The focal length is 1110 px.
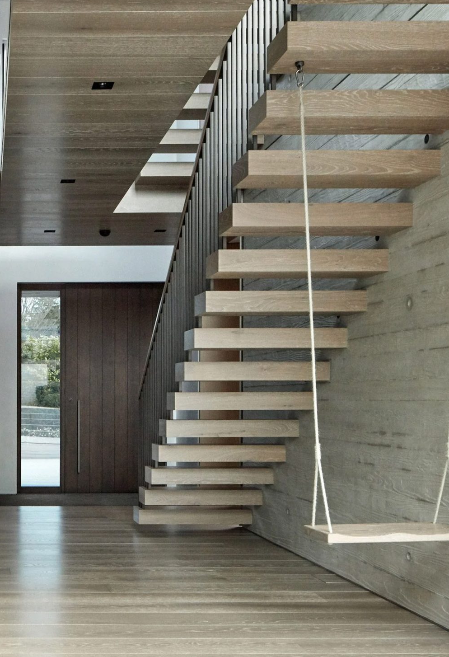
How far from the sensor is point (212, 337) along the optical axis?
6733 mm

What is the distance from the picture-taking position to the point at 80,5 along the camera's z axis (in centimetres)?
437

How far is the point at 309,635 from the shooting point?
4.64m

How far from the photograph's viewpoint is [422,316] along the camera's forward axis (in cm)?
503

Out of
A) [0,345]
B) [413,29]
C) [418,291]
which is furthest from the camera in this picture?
[0,345]

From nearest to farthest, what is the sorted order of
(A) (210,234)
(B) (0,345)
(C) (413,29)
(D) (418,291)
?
(C) (413,29) → (D) (418,291) → (A) (210,234) → (B) (0,345)

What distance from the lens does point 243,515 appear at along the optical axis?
26.8 feet

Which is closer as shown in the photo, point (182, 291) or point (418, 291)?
point (418, 291)

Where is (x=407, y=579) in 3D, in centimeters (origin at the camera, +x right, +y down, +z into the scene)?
(84, 115, 517)

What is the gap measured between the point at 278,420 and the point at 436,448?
8.18 feet

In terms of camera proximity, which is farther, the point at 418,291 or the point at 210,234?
the point at 210,234

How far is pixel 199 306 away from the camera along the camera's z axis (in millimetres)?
6794

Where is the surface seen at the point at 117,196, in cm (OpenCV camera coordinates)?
(-86, -106, 889)

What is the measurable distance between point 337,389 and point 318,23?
103 inches

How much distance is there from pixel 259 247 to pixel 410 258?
9.95 feet

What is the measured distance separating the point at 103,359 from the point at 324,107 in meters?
7.58

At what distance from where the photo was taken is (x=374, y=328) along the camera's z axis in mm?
5761

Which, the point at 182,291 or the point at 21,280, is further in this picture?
the point at 21,280

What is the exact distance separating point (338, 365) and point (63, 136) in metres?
2.21

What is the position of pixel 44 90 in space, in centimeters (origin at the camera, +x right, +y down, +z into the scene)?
(-94, -125, 579)

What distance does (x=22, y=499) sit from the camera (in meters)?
11.5

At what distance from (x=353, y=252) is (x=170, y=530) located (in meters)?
3.58

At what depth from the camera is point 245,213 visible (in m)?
5.50
